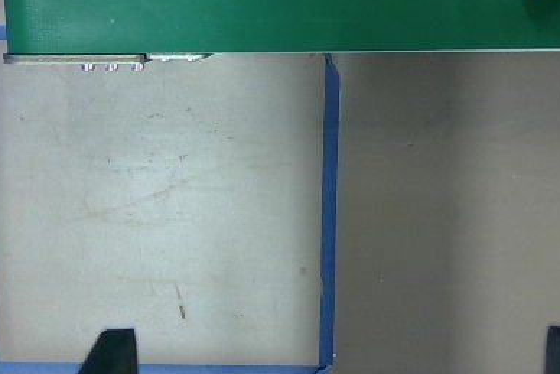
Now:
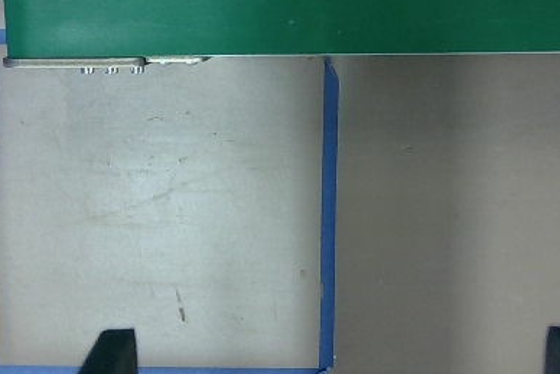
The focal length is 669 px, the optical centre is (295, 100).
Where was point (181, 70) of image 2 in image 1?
[181, 66]
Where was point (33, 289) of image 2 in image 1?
[33, 286]
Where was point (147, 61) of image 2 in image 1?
[148, 58]
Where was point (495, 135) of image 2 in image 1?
[496, 133]
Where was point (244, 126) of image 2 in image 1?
[244, 123]
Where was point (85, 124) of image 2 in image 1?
[85, 121]
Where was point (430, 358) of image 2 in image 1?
[430, 357]
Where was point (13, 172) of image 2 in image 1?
[13, 169]
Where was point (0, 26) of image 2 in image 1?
[1, 22]
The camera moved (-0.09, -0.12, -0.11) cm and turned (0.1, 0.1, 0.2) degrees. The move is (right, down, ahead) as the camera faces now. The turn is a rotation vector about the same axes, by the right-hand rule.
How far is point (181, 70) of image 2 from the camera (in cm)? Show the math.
Same point in image 1: (181, 66)
Lens distortion: small
With the camera's turn undone = (181, 66) rotated by (-0.1, -0.1, -0.2) degrees = (180, 68)
Parallax in y = 68 - 70 = -2 px, too small to triangulate
Estimated depth ≈ 45.0 cm
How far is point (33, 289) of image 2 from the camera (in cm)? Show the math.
Same point in image 1: (33, 286)
Lens distortion: small
With the camera's turn undone = (33, 286) rotated by (-0.1, -0.1, -0.2) degrees = (32, 288)
Parallax in x = 32 - 33 = -1 px, too small to triangulate
Estimated depth ≈ 47.2 cm
